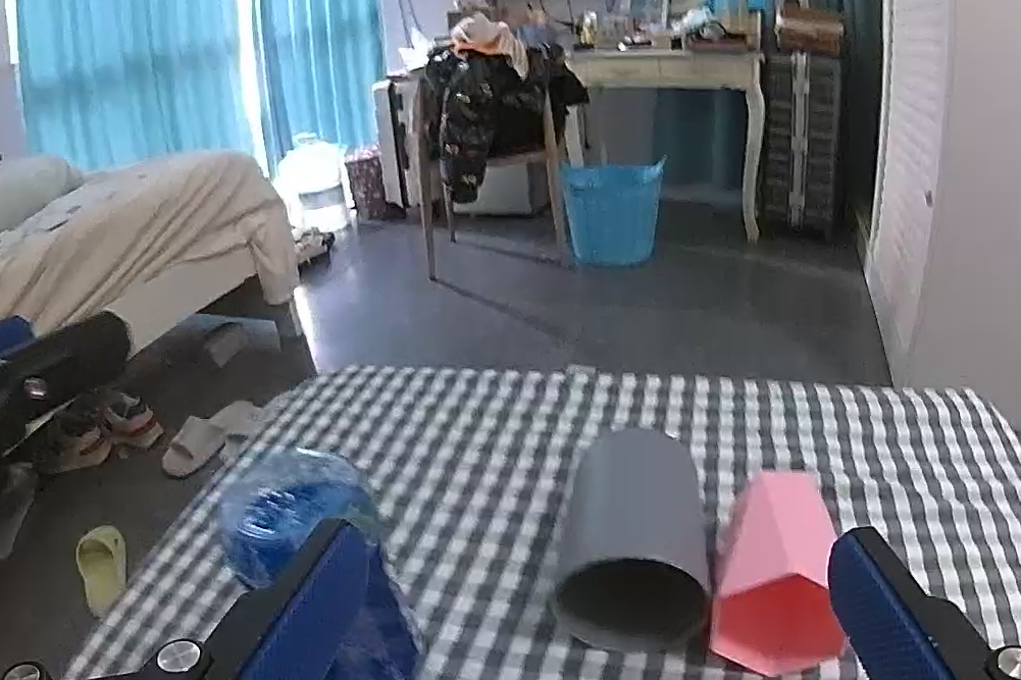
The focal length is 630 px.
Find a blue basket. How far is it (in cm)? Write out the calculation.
Position in the image: (609, 205)
Edges: (613, 166), (619, 265)
Size in pixels = sqrt((619 - 613)**2 + (265 - 166)**2) = 99 px
Actual size ~ 33.6 cm
Distance = focal length * actual size / size in pixels = 630 * 33.6 / 99 = 213.8 cm
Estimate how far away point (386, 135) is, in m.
2.603
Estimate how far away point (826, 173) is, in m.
2.125
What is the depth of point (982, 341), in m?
1.112
